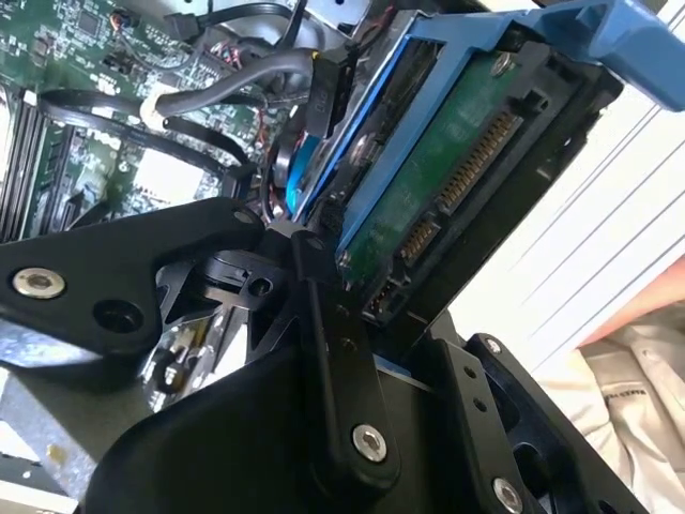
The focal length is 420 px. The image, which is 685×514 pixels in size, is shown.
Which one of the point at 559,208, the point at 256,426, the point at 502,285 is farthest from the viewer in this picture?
the point at 502,285

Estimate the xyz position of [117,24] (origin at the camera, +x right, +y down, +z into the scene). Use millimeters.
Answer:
(-145, -150, 272)

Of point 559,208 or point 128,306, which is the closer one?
point 128,306

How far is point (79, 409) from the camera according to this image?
2.37 inches

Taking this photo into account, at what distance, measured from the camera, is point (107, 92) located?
30.2 centimetres

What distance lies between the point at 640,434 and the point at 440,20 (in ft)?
1.90

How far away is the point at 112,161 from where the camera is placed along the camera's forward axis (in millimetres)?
327

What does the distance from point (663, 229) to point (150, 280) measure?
0.46 m

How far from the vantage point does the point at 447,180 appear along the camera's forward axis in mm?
97

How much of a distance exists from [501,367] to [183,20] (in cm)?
26.9

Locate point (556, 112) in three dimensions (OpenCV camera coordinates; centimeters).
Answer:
(4.3, -2.8, 8.3)

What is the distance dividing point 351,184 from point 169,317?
7.7cm

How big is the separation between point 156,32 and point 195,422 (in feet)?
1.00

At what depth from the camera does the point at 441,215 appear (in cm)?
9.8

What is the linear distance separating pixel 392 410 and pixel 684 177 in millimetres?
413

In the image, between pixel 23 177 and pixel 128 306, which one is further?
pixel 23 177

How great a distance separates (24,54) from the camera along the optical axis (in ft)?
0.95

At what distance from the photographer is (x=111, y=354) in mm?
60

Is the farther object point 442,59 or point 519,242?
point 519,242

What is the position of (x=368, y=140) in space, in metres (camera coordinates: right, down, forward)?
(0.010, -0.041, 0.149)

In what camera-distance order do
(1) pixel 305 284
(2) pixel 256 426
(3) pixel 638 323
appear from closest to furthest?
(2) pixel 256 426 → (1) pixel 305 284 → (3) pixel 638 323

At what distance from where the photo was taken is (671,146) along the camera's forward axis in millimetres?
348

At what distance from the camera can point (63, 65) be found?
293 mm
